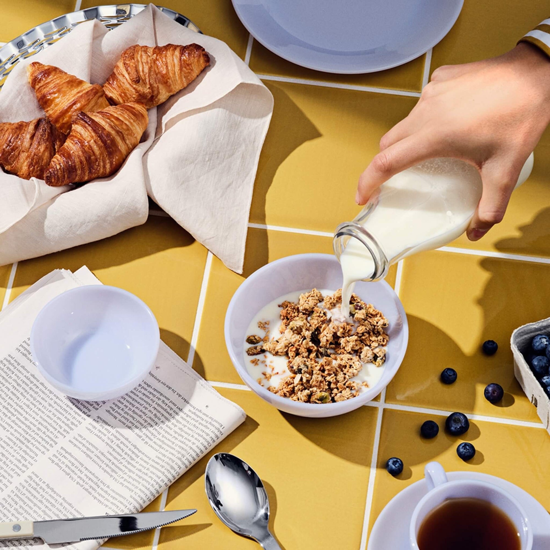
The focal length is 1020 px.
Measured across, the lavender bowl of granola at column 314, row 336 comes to 147 mm.
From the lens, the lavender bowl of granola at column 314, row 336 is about 840 mm away.
